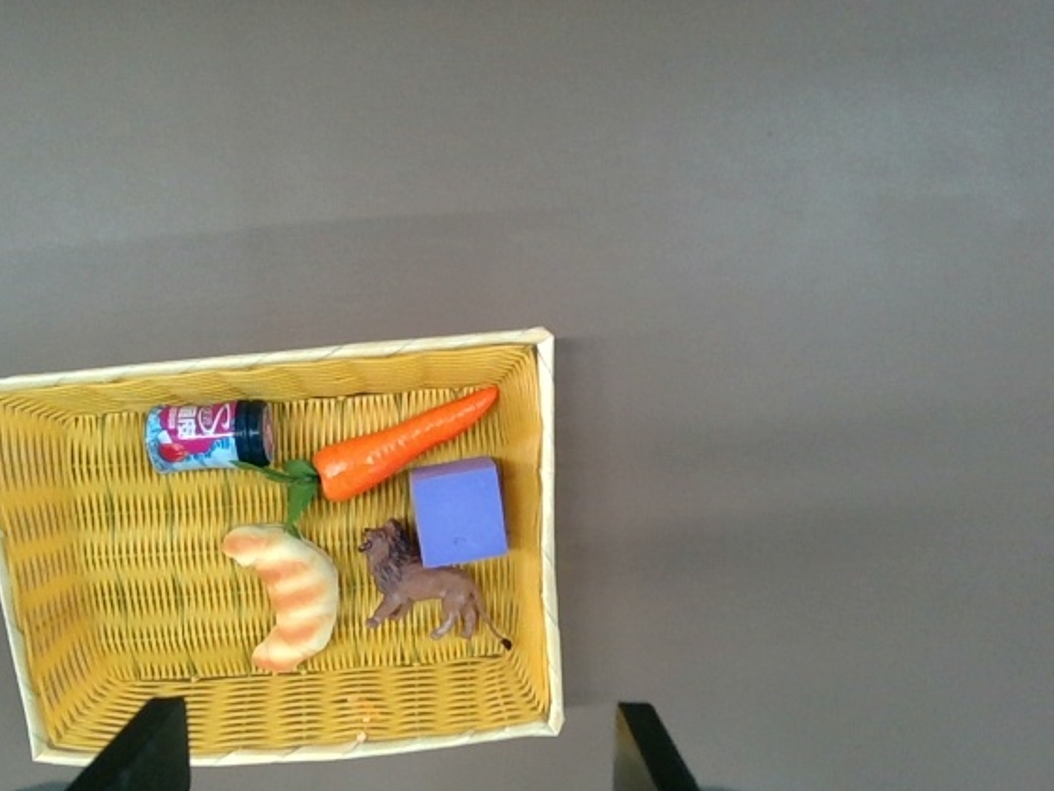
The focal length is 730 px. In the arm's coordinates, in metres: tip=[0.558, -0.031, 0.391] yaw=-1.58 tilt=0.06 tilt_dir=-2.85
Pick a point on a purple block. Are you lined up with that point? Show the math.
Purple block: pixel (455, 496)
Going straight down, the gripper lands at: (427, 448)
Gap right in the picture: about 0.019 m
Gap up in the picture: about -0.029 m
Picture right, in the arm's axes = (cos(yaw), sin(yaw)) = (cos(-1.58), sin(-1.58)) = (-0.009, -1.000)
Picture up, in the arm's axes = (-sin(yaw), cos(yaw)) = (1.000, -0.009)
Move = gap right * picture right + gap up * picture up = 0.019 * (-0.009, -1.000) + (-0.029) * (1.000, -0.009) = (-0.029, -0.019) m
Goal = tip + move = (0.558, -0.031) + (-0.029, -0.019) = (0.529, -0.050) m
Distance to move = sqrt((-0.029)^2 + (-0.019)^2) = 0.035 m
Lined up (within 0.02 m)? 0.035 >= 0.02, so no
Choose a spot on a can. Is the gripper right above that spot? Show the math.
Can: pixel (186, 436)
Going straight down, the gripper lands at: (427, 448)
Gap right in the picture: about -0.162 m
Gap up in the picture: about 0.015 m
Picture right, in the arm's axes = (cos(yaw), sin(yaw)) = (cos(-1.58), sin(-1.58)) = (-0.009, -1.000)
Picture up, in the arm's axes = (-sin(yaw), cos(yaw)) = (1.000, -0.009)
Move = gap right * picture right + gap up * picture up = -0.162 * (-0.009, -1.000) + 0.015 * (1.000, -0.009) = (0.016, 0.162) m
Goal = tip + move = (0.558, -0.031) + (0.016, 0.162) = (0.574, 0.131) m
Distance to move = sqrt(0.016^2 + 0.162^2) = 0.163 m
Lined up (within 0.02 m)? 0.163 >= 0.02, so no
